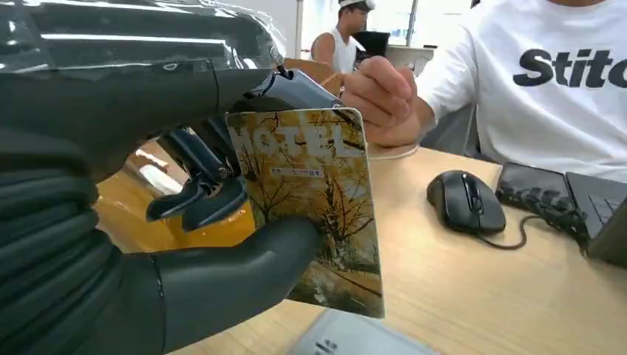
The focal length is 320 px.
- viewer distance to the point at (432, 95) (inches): 24.2
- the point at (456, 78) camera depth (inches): 24.2
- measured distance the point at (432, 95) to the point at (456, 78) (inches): 2.2
